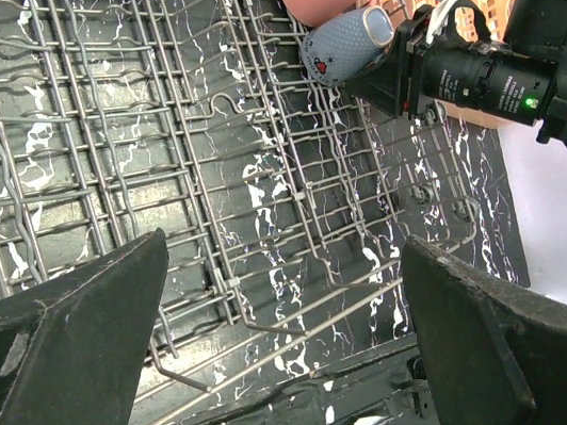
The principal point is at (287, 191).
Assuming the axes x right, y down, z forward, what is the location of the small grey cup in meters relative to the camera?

[0.053, -0.154, 0.457]

